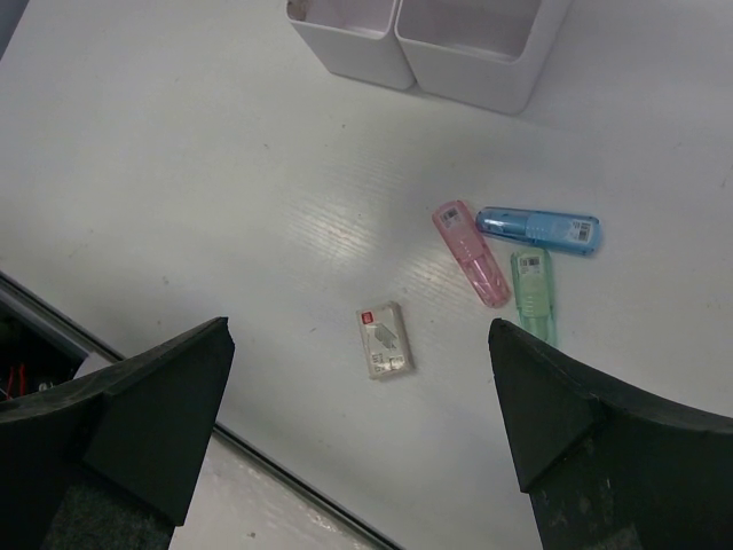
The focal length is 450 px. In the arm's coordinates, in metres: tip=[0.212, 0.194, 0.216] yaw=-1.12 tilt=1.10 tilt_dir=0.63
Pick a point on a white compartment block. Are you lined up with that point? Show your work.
White compartment block: at (466, 62)
Going straight down, the gripper lands at: (459, 348)
Offset right in the picture: about 0.021 m
Offset up in the picture: about 0.189 m
Picture right, in the arm's axes = (cos(yaw), sin(yaw)) = (cos(-1.12), sin(-1.12)) = (0.436, -0.900)
Picture up, in the arm's axes = (-sin(yaw), cos(yaw)) = (0.900, 0.436)
Move = offset right * picture right + offset up * picture up = 0.021 * (0.436, -0.900) + 0.189 * (0.900, 0.436) = (0.179, 0.064) m
Goal = tip + move = (0.212, 0.194) + (0.179, 0.064) = (0.391, 0.258) m
Distance to move = sqrt(0.179^2 + 0.064^2) = 0.190 m
Lined up (within 0.02 m)? 0.190 >= 0.02, so no
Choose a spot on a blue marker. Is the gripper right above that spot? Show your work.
Blue marker: at (570, 234)
Going straight down, the gripper lands at: (459, 348)
Offset right in the picture: about 0.080 m
Offset up in the picture: about 0.077 m
Picture right, in the arm's axes = (cos(yaw), sin(yaw)) = (cos(-1.12), sin(-1.12)) = (0.436, -0.900)
Picture up, in the arm's axes = (-sin(yaw), cos(yaw)) = (0.900, 0.436)
Move = offset right * picture right + offset up * picture up = 0.080 * (0.436, -0.900) + 0.077 * (0.900, 0.436) = (0.104, -0.038) m
Goal = tip + move = (0.212, 0.194) + (0.104, -0.038) = (0.316, 0.156) m
Distance to move = sqrt(0.104^2 + (-0.038)^2) = 0.111 m
Lined up (within 0.02 m)? 0.111 >= 0.02, so no
